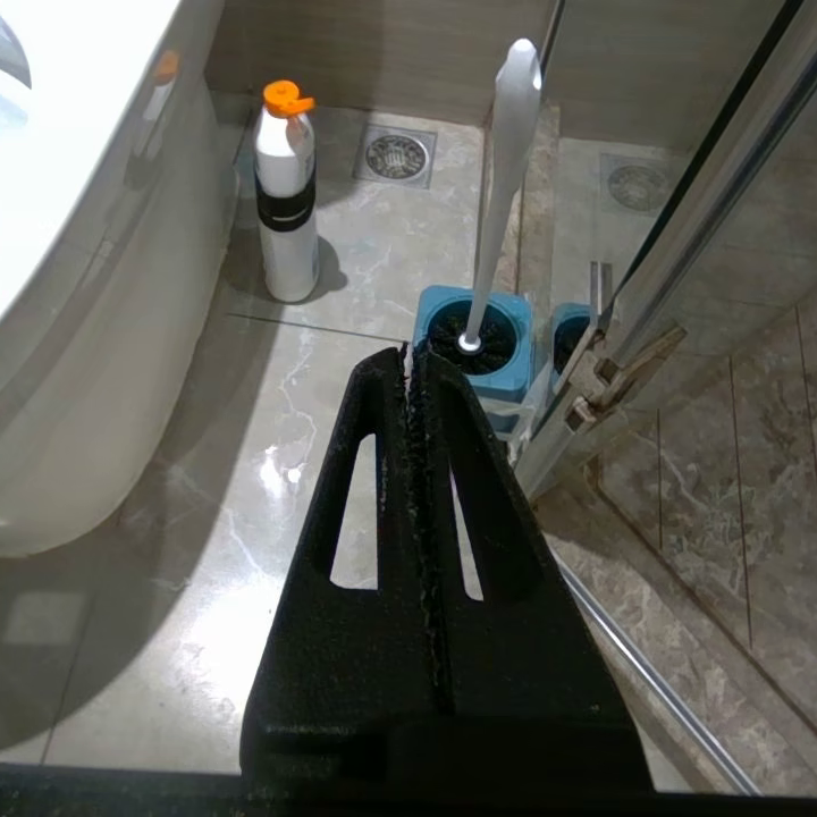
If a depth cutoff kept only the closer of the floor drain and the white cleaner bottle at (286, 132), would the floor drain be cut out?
Yes.
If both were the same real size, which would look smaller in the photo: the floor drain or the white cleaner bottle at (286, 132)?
The floor drain.
